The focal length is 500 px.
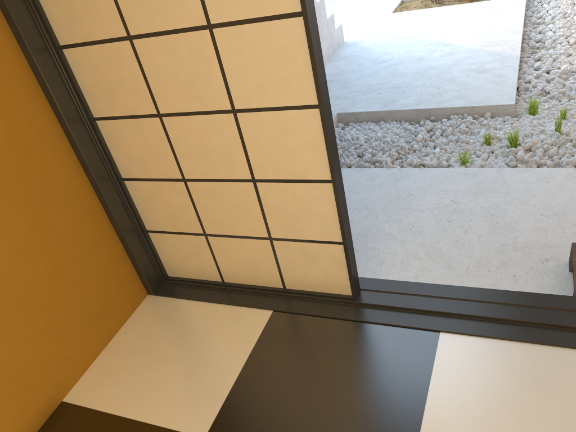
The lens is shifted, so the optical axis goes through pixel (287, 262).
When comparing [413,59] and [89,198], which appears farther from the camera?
[413,59]

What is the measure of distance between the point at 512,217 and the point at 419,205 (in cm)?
46

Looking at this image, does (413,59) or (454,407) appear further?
(413,59)

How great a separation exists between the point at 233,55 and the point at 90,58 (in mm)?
550

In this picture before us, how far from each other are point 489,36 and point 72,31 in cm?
377

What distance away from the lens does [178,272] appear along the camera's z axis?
2284mm

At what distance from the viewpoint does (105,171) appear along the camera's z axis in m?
1.95

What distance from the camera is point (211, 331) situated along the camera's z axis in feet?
6.61

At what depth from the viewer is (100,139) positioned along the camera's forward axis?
1.89m

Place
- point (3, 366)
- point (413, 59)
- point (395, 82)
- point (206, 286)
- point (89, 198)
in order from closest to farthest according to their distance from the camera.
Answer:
point (3, 366) < point (89, 198) < point (206, 286) < point (395, 82) < point (413, 59)

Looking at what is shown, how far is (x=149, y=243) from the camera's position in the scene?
2.19 metres

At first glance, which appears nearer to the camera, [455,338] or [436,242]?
[455,338]

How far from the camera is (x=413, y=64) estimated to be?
162 inches

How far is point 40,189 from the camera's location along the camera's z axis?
1.74 meters

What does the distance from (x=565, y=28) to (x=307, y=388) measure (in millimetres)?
4269

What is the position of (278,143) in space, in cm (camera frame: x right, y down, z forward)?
(-3, -39, 163)

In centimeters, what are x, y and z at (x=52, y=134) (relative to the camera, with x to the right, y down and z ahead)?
(-84, -46, 176)

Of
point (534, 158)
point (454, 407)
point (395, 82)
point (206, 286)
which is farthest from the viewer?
point (395, 82)

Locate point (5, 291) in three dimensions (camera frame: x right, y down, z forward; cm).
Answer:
(-94, 9, 164)

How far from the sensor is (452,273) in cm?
218

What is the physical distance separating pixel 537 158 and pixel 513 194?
1.19 feet

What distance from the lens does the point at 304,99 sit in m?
1.50

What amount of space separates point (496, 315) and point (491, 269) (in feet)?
1.46
